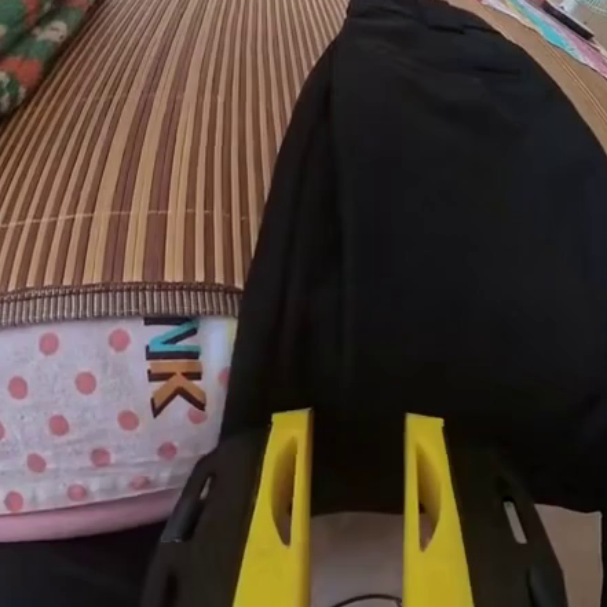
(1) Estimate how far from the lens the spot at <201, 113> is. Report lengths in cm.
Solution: approximately 22.4 centimetres
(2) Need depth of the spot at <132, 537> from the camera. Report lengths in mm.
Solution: approximately 153 millimetres
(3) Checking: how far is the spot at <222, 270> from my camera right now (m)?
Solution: approximately 0.171 metres
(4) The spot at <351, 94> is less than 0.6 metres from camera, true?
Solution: yes
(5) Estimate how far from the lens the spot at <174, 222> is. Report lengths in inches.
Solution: approximately 7.0 inches
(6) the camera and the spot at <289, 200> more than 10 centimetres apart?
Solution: yes
